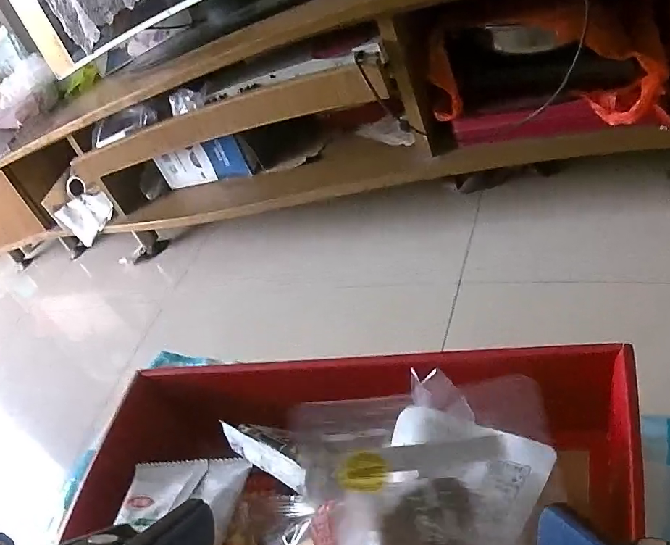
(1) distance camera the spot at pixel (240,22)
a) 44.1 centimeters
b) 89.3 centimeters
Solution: b
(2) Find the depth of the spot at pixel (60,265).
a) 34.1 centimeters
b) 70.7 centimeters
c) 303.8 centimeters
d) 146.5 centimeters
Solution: d
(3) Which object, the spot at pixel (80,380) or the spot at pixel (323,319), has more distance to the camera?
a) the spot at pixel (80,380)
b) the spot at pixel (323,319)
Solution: a
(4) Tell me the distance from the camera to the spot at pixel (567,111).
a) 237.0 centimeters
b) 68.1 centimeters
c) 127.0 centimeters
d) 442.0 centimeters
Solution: b
